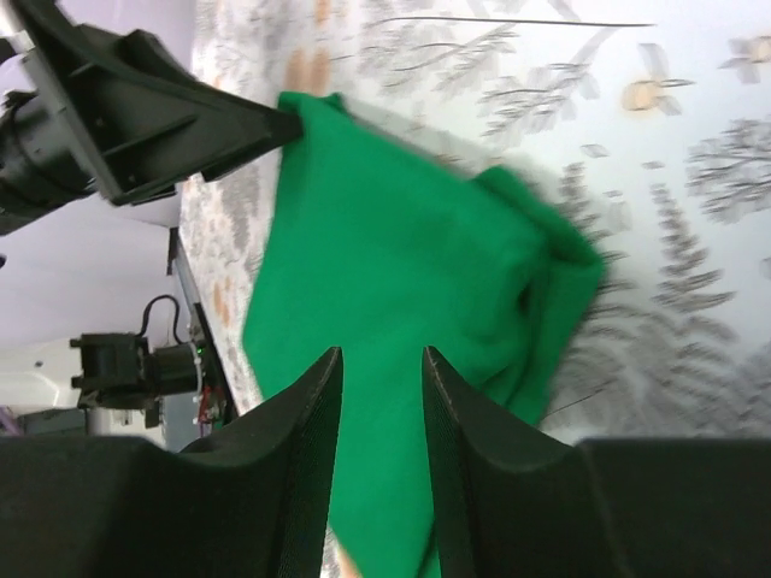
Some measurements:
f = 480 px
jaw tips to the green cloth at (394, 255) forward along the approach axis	6.6 centimeters
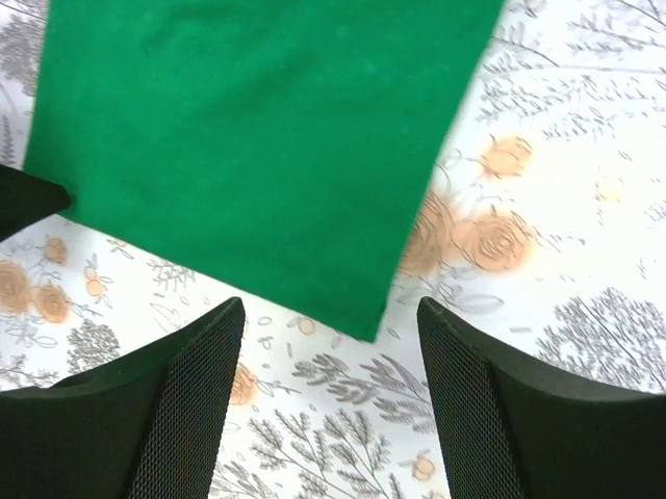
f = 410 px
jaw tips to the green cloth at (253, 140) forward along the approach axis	9.6 centimeters
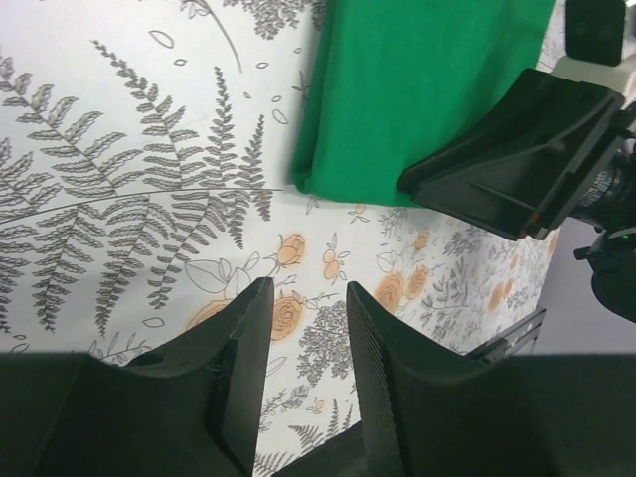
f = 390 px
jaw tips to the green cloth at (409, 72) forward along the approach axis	12.8 centimeters
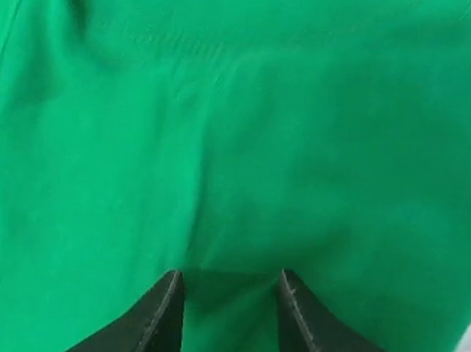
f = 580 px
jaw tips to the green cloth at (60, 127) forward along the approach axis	5.1 centimeters
